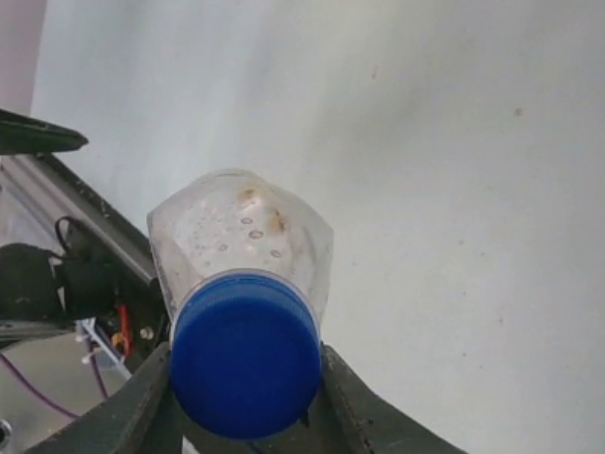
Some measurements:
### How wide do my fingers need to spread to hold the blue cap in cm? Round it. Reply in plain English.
A grasp on the blue cap requires a jaw opening of about 3 cm.

